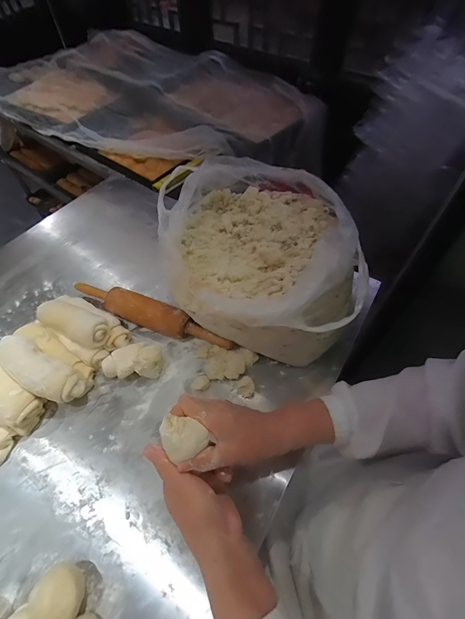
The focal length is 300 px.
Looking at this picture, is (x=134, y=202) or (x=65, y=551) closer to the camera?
(x=65, y=551)

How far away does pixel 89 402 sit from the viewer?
491 millimetres

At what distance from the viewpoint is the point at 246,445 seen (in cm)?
32.5

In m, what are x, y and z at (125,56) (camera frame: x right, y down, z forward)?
(-0.464, -1.100, 1.293)

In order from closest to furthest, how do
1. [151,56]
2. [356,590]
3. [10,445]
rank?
[356,590]
[10,445]
[151,56]

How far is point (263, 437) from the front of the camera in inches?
13.18

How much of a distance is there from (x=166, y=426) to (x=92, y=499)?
0.215m

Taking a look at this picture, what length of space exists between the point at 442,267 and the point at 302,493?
504 mm

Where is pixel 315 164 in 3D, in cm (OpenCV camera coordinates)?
(26.8, -47.1, 96.8)

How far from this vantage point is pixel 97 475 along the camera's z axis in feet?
1.412

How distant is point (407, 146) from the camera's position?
0.702 meters

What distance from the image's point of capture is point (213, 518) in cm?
29.4

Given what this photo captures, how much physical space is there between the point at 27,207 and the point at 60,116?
129.5 centimetres

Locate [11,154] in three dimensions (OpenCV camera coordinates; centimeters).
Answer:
(-121.1, -84.8, 162.9)

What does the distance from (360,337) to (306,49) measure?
0.974 meters

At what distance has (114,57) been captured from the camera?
1296 millimetres

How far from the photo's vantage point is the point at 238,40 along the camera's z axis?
118.6 centimetres

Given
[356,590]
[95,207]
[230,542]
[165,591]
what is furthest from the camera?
[95,207]

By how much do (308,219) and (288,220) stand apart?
3.7 centimetres

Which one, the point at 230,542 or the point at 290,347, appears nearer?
the point at 230,542

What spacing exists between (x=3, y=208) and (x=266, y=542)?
2.566 metres

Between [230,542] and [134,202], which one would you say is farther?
[134,202]

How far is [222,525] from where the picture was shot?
0.294 m
